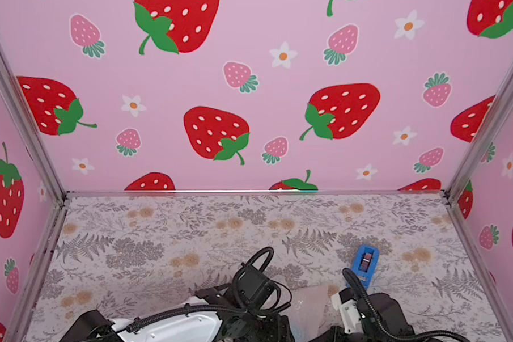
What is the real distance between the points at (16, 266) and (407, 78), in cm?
107.6
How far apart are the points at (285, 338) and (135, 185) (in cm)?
70.9
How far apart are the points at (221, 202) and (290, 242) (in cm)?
24.2
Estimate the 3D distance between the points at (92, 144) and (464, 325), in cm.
104.6
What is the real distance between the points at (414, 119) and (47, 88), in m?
0.939
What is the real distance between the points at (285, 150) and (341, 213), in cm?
24.6
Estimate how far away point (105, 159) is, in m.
1.183
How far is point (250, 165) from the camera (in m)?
1.204
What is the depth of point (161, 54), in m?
0.954
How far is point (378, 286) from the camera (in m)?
1.041
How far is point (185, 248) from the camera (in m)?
1.112
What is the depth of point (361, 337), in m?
0.732
